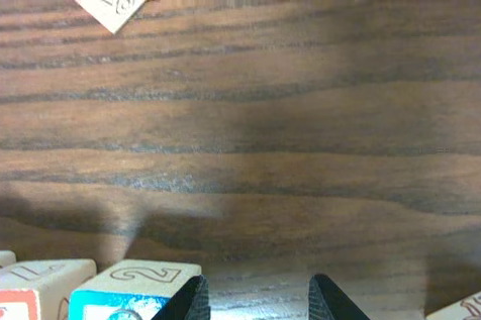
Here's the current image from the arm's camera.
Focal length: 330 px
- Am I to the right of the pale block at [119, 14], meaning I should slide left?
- yes
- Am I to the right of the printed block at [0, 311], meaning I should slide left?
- yes
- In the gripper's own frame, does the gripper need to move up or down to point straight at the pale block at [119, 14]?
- The gripper should go up.
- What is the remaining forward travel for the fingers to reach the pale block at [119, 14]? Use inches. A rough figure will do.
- Around 2 inches to go.
